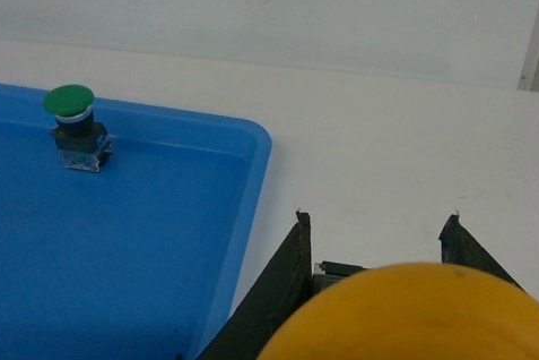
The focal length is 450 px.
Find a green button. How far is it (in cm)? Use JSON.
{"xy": [67, 101], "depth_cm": 37.0}
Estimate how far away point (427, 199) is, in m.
0.448
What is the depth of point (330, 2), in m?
0.579
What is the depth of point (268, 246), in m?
0.381
